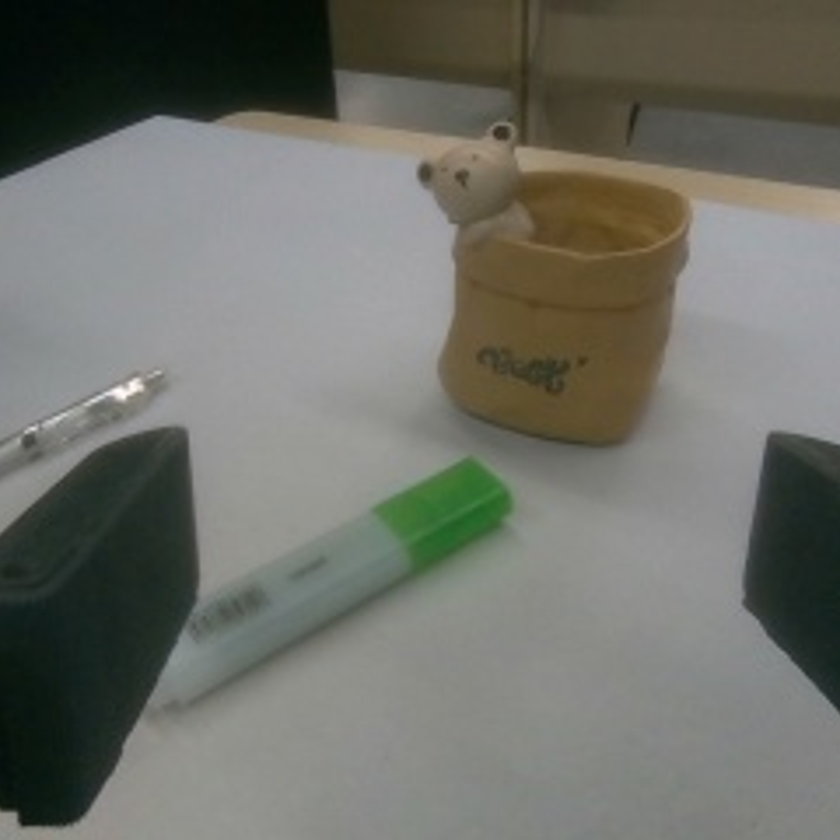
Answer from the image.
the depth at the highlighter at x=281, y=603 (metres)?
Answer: 0.211 m
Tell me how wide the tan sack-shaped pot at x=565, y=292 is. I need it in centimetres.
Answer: 7.1 cm
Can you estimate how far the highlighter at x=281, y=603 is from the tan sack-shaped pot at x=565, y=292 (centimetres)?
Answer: 12.7 cm
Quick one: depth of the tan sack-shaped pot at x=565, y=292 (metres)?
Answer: 0.237 m
